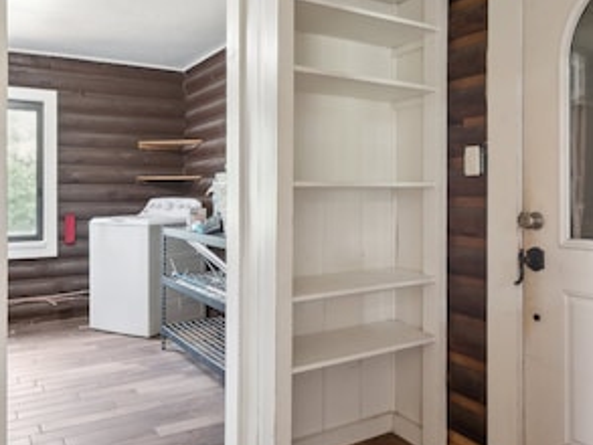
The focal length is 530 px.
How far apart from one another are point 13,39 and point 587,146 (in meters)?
4.80

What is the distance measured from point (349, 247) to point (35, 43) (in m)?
3.88

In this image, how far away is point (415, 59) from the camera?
8.03ft

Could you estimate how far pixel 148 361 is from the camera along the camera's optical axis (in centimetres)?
401

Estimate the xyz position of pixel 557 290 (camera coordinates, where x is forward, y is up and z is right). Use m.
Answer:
(1.87, -0.24, 0.96)

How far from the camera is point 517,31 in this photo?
1.92m

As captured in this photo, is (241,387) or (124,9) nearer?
(241,387)

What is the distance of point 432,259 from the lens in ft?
7.74

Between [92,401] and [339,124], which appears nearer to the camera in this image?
[339,124]

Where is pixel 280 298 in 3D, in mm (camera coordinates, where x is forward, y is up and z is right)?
(1982, -269, -45)

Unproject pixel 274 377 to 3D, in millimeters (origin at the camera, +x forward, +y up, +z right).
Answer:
(1995, -553, -66)

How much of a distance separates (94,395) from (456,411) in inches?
84.4

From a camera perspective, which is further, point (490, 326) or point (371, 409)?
point (371, 409)

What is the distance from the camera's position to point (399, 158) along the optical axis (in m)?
2.60

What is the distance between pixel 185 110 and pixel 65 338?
2.57m

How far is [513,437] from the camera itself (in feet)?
6.68

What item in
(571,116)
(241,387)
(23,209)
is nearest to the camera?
(571,116)

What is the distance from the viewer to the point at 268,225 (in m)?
2.02

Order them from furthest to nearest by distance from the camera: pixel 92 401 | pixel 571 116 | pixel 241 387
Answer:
pixel 92 401 > pixel 241 387 > pixel 571 116

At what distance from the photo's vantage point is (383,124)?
2.61m

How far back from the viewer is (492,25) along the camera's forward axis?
2013mm

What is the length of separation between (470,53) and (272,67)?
34.1 inches

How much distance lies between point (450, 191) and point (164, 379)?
7.50 ft
